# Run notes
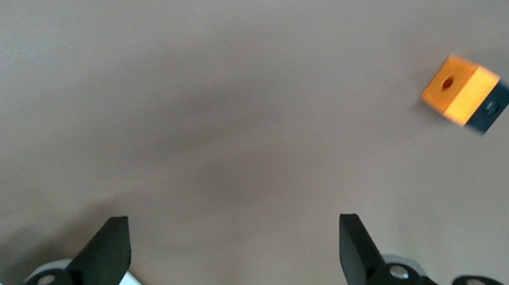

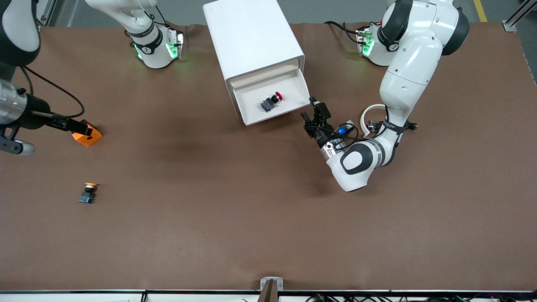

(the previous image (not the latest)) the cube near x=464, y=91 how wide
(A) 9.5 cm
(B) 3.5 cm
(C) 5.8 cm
A
